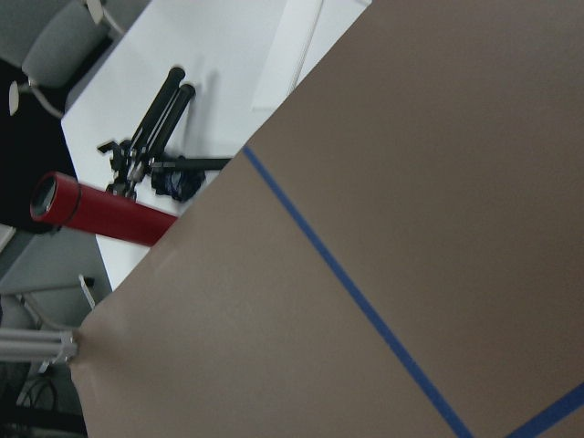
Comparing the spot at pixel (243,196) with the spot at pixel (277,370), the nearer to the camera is the spot at pixel (277,370).
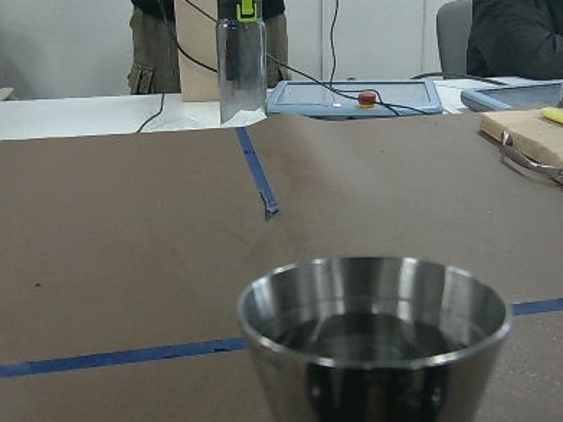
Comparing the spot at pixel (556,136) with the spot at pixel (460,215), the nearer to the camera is the spot at pixel (460,215).
